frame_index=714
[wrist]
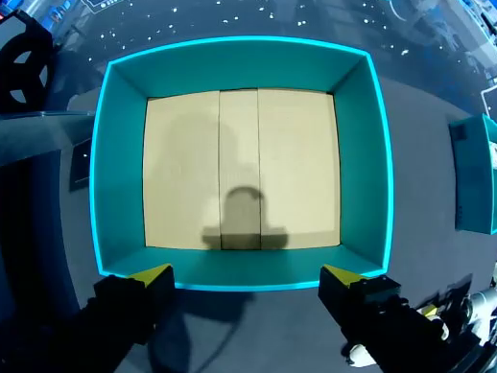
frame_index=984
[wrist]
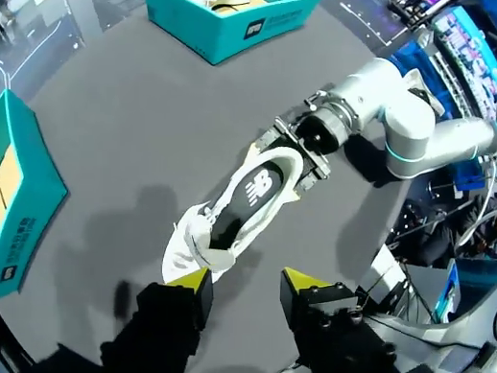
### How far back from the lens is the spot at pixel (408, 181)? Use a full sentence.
Measured from the camera, the spot at pixel (408, 181) is 497 millimeters away.

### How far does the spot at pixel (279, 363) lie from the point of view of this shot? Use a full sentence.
From the viewpoint of this photo, the spot at pixel (279, 363) is 328 millimeters away.

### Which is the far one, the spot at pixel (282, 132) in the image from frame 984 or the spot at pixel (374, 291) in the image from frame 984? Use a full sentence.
As for the spot at pixel (282, 132) in the image from frame 984 and the spot at pixel (374, 291) in the image from frame 984, the farther away is the spot at pixel (374, 291) in the image from frame 984.

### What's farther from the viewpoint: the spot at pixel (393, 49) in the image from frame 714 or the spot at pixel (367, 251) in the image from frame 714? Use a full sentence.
Between the spot at pixel (393, 49) in the image from frame 714 and the spot at pixel (367, 251) in the image from frame 714, the one lying at greater depth is the spot at pixel (393, 49) in the image from frame 714.

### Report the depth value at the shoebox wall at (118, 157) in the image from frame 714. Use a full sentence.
Relative to the camera, the shoebox wall at (118, 157) in the image from frame 714 sits at a depth of 259 millimeters.

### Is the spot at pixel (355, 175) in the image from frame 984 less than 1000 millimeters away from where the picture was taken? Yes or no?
Yes

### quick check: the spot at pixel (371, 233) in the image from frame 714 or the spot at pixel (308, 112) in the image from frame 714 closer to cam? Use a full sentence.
Comparing the spot at pixel (371, 233) in the image from frame 714 and the spot at pixel (308, 112) in the image from frame 714, the smaller distance from the camera belongs to the spot at pixel (371, 233) in the image from frame 714.

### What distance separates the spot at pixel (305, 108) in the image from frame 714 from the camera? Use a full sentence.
The distance between the lens and the spot at pixel (305, 108) in the image from frame 714 is 337 millimeters.

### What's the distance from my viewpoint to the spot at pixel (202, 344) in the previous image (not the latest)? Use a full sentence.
The distance from the camera to the spot at pixel (202, 344) in the previous image (not the latest) is 328 millimeters.

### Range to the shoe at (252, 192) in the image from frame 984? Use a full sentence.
The scene depth at the shoe at (252, 192) in the image from frame 984 is 330 millimeters.

